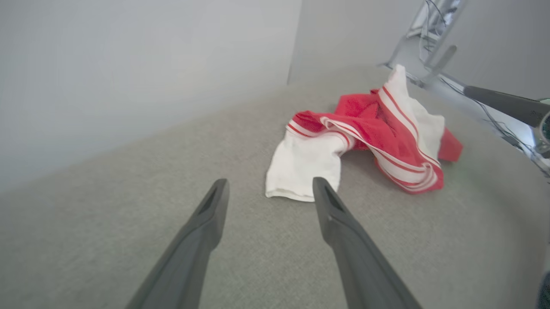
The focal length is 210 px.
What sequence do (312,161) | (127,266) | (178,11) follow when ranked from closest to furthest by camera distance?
1. (127,266)
2. (312,161)
3. (178,11)

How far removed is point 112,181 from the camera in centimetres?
25.6

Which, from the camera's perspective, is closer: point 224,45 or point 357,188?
point 357,188

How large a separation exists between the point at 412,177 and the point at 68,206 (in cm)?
40.6

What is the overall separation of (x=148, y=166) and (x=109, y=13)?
24.7cm

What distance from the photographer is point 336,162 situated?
0.256 metres

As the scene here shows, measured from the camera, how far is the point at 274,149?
12.24 inches

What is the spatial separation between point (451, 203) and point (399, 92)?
0.572 ft

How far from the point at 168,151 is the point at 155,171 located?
37mm

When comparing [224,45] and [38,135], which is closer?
[38,135]

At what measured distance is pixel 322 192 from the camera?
0.303ft

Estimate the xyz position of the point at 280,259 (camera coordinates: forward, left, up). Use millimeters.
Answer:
(210, -6, -110)

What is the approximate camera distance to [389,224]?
0.252 metres

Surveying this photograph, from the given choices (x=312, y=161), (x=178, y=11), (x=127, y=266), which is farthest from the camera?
(x=178, y=11)

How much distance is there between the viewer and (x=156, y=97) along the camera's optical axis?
43.9 cm

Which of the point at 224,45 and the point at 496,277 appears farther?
the point at 224,45

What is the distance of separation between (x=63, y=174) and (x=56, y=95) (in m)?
0.151

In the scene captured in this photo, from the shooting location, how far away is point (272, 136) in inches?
13.05

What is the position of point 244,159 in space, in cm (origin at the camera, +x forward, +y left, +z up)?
(29.3, 4.1, -1.5)

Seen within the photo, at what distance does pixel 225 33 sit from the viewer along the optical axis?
18.50 inches

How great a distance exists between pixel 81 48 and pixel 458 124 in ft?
2.269

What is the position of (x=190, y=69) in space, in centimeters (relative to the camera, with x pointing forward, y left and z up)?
(45.9, 18.3, 17.3)

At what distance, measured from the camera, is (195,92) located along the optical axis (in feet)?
1.641
